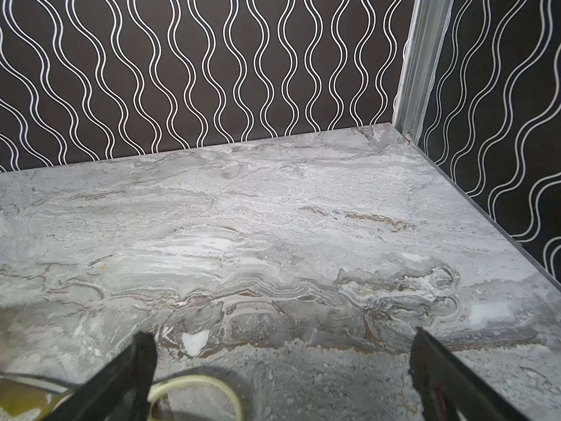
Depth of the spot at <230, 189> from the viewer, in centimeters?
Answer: 34.3
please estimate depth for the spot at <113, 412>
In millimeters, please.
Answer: 74
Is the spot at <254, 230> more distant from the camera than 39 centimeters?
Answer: no
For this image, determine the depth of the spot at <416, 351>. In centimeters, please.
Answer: 9.3
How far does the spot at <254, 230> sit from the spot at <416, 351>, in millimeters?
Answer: 208
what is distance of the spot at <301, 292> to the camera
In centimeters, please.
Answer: 22.6
